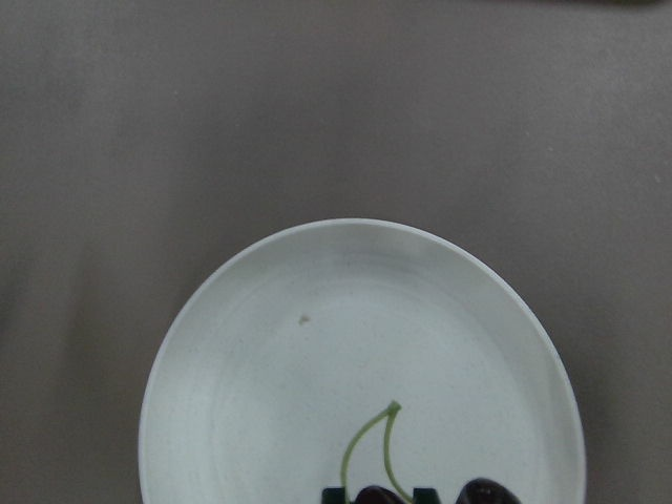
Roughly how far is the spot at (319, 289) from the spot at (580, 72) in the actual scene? Approx. 18.4 cm.
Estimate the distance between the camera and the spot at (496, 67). Approx. 27.3 cm.
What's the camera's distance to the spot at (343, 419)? Approx. 24.1 cm.
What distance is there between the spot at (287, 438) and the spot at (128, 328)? Approx. 11.1 cm.
